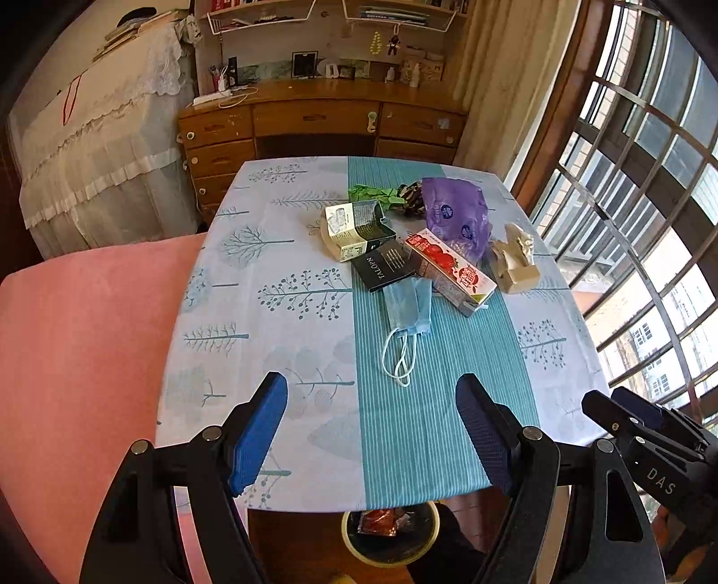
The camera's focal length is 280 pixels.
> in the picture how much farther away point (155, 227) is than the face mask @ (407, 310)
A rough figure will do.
27 inches
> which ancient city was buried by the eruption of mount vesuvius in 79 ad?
pompeii was buried by the eruption, along with nearby herculaneum.
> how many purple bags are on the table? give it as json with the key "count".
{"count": 1}
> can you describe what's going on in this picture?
a table with a patterned cloth sits in a room, with some boxes, crumpled packaging and a face mask piled toward the far side. behind it is a wooden desk with drawers, and there's a barred window on the right and something pink and flat on the left. black gripper fingers with blue pads reach in from the bottom.
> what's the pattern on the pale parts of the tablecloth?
trees and leafy branches
